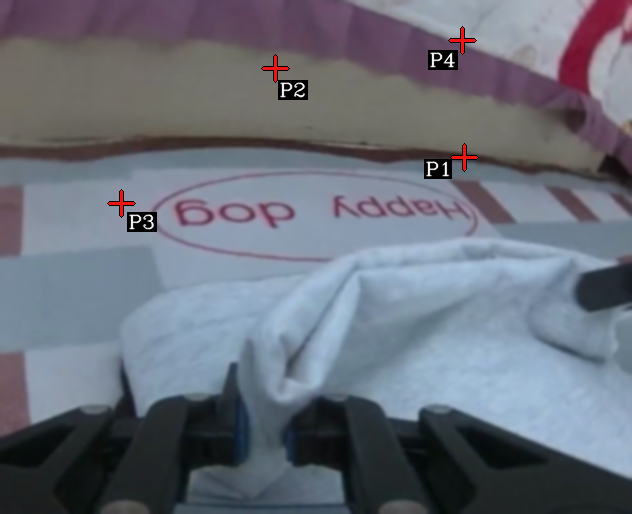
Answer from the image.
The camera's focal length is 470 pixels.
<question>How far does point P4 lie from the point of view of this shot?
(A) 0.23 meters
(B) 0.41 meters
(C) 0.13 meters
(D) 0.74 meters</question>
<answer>(B)</answer>
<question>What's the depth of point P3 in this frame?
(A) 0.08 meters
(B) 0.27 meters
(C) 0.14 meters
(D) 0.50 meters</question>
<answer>(B)</answer>
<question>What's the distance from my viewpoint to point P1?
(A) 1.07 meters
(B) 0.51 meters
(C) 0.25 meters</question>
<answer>(B)</answer>
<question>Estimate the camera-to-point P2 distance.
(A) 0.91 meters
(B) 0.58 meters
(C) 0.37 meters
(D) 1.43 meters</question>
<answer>(C)</answer>
